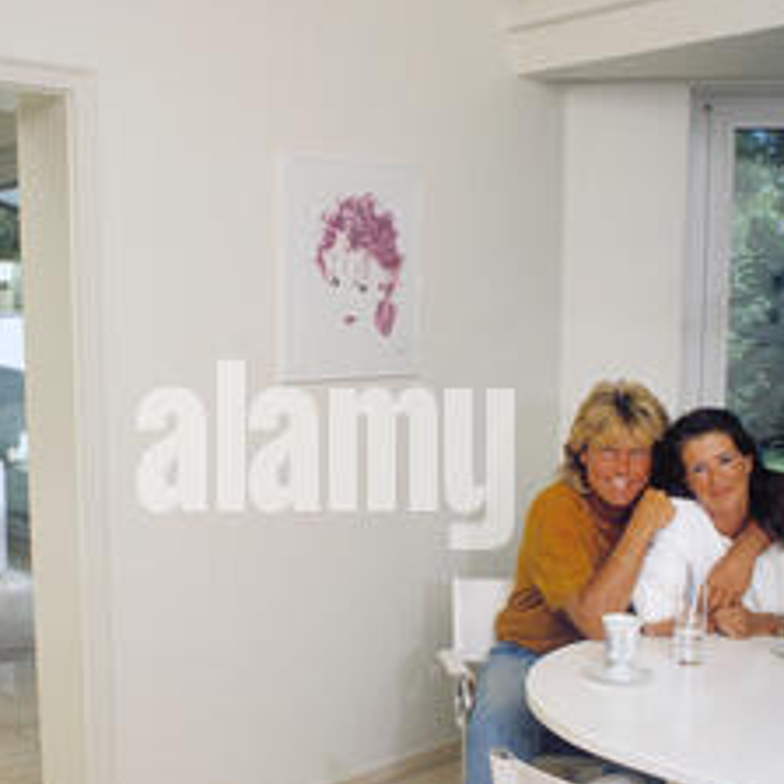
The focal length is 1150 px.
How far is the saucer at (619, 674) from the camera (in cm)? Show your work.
Opposite edges: (588, 673), (651, 673)
Actual size ≈ 12.6 cm
Size in the image = 651 - 588 = 63 px
Depth = focal length × actual size / size in the image = 1150 × 12.6 / 63 = 230.0 cm
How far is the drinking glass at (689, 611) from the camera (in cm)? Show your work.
Opposite edges: (699, 579), (681, 665)
Actual size ≈ 18.3 cm
Size in the image = √((699 - 681)² + (665 - 579)²) = 88 px
Depth = focal length × actual size / size in the image = 1150 × 18.3 / 88 = 239.1 cm
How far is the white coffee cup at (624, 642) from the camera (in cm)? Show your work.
Opposite edges: (621, 613), (625, 680)
Actual size ≈ 13.4 cm
Size in the image = √((625 - 621)² + (680 - 613)²) = 67 px
Depth = focal length × actual size / size in the image = 1150 × 13.4 / 67 = 230.0 cm
